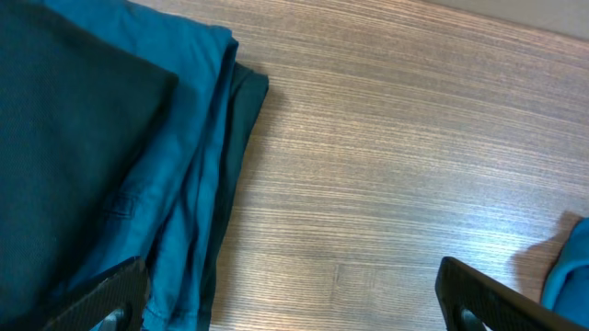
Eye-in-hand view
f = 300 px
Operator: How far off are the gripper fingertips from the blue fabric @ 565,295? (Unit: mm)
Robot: 352
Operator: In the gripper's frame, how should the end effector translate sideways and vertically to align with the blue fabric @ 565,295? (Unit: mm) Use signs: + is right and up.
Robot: 272, -175
